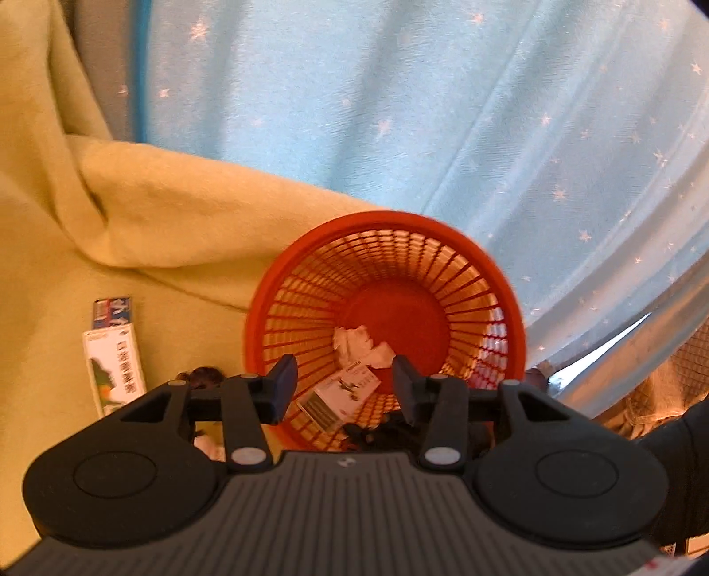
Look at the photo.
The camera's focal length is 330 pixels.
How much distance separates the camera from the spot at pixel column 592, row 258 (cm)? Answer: 44.4 centimeters
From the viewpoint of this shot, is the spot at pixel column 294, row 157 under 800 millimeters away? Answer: yes
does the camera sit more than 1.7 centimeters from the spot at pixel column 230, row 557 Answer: yes
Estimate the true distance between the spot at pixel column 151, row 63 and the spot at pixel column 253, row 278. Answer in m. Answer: 0.319 meters
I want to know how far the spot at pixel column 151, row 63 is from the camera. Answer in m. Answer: 0.287 meters
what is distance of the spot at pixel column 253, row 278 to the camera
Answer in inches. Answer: 14.8 inches
